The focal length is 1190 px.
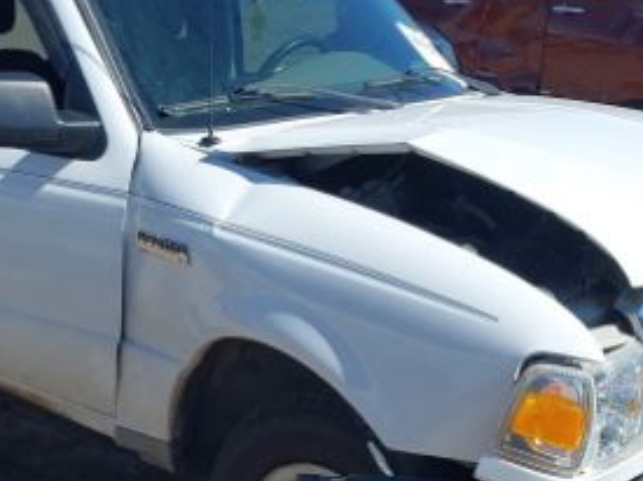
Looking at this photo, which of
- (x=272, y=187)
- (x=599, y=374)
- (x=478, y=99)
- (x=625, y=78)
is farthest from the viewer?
(x=625, y=78)

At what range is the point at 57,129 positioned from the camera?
3.34m

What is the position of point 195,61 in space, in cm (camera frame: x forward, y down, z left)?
(374, -56, 40)

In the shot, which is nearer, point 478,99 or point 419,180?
point 419,180

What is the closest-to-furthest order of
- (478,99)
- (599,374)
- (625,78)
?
(599,374) < (478,99) < (625,78)

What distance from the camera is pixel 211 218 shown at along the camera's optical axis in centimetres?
319

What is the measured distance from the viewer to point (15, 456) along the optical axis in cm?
460

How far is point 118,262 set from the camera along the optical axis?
3.40 metres

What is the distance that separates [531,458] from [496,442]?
0.27 feet

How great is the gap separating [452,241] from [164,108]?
937 mm

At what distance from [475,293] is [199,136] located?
1.05 m

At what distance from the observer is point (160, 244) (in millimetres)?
3292

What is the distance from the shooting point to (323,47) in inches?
164

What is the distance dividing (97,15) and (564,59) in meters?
7.97

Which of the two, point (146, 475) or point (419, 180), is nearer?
point (419, 180)

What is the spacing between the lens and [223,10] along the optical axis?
399 centimetres

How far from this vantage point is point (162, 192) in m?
3.30

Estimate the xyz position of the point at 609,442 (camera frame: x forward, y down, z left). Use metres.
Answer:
(2.75, 0.46, -0.64)

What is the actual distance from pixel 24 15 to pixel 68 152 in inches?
27.4

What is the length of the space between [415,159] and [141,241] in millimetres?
810

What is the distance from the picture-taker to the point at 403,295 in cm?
282

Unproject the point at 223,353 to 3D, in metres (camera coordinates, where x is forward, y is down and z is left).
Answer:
(3.32, 0.32, 0.28)

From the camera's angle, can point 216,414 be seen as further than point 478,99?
No
